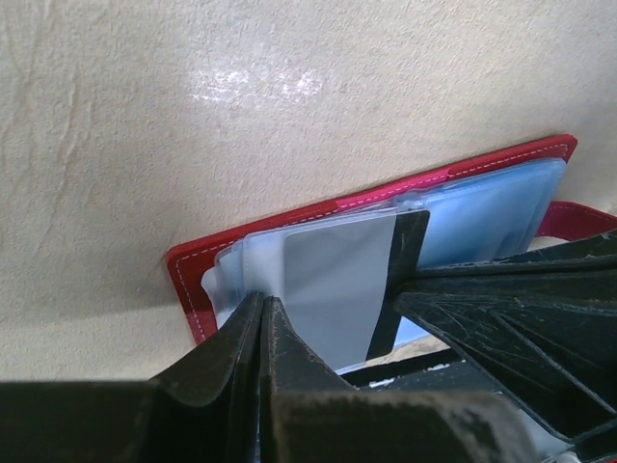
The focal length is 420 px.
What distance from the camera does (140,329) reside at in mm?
141

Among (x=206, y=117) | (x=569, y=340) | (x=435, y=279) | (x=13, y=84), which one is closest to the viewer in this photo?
(x=13, y=84)

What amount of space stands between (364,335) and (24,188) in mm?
142

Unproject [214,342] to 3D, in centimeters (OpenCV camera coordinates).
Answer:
(-2.2, 2.6, 9.6)

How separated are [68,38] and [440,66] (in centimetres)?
9.7

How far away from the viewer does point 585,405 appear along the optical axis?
0.149 metres

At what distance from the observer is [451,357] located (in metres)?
0.274

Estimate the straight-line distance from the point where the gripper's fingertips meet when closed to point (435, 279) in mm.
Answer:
70

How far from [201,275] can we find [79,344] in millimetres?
48

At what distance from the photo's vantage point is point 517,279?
0.150 m

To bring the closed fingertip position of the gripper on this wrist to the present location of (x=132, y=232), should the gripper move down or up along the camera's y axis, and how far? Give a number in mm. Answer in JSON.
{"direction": "up", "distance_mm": 25}

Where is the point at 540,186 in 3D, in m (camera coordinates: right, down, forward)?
(0.093, -0.018, 0.172)

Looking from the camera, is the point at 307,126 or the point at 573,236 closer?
the point at 307,126

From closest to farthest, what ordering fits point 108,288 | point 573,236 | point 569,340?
point 108,288
point 569,340
point 573,236

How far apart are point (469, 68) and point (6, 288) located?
149mm

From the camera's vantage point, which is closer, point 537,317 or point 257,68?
point 257,68

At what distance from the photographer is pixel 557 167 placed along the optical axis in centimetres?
17.0

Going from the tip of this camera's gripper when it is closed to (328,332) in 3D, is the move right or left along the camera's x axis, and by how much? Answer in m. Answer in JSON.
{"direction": "right", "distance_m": 0.025}

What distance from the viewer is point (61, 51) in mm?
81

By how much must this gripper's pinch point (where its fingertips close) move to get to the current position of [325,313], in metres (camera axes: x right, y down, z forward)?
(0.023, 0.008, 0.020)

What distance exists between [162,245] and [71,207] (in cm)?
2.8

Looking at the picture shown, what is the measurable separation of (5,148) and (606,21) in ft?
0.587

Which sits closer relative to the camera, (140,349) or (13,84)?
(13,84)

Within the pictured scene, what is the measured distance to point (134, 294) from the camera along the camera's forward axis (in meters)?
0.130

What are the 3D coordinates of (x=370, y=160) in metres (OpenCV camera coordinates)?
(0.020, -0.023, 0.135)

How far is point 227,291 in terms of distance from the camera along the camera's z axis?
0.462ft

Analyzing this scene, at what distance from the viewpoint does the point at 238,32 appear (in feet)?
0.306
